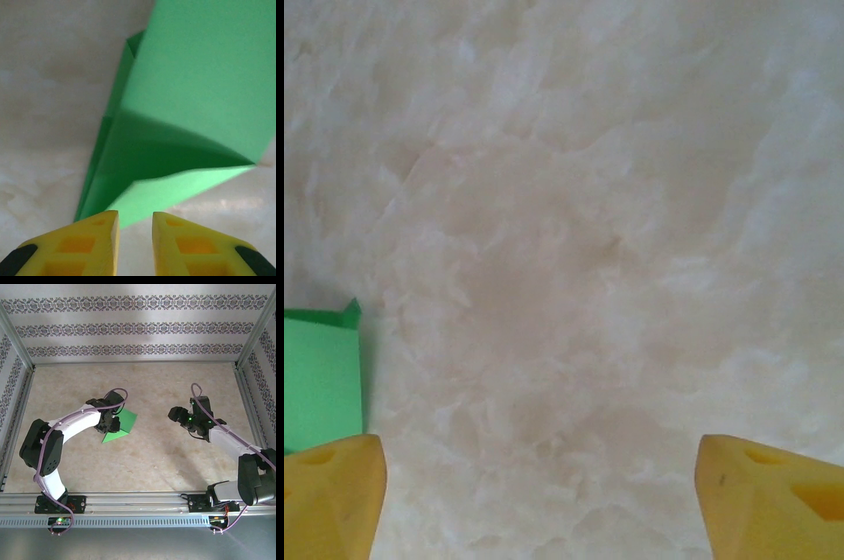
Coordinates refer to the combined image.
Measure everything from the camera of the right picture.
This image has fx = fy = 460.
finger-to-green paper at [299, 383] gap: 25 cm
